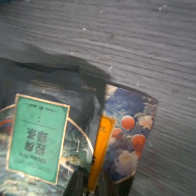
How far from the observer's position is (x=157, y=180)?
0.291 ft

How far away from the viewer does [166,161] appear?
88mm

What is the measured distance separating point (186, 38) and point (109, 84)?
0.167 ft

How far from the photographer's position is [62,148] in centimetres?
8.7

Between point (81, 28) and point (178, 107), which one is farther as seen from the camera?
point (81, 28)

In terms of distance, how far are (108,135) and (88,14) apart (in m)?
0.081

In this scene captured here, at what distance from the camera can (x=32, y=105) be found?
88 millimetres

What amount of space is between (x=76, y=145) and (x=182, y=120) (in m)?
0.062

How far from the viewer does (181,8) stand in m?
0.087

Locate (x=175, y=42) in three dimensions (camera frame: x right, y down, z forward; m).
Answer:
(0.046, -0.030, 0.088)

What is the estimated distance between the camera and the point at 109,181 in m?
0.084

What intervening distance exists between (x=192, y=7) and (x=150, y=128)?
0.230ft

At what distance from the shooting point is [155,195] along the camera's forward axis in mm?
88

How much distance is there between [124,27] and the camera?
9.8cm

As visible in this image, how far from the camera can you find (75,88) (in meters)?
0.086

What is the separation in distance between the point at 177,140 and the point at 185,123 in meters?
0.010

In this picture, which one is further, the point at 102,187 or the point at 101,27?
the point at 101,27

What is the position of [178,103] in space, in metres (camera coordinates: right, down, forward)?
(0.046, 0.003, 0.087)

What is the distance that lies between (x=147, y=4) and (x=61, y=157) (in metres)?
0.102

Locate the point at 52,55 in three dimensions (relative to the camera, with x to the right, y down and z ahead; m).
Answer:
(-0.036, -0.031, 0.116)
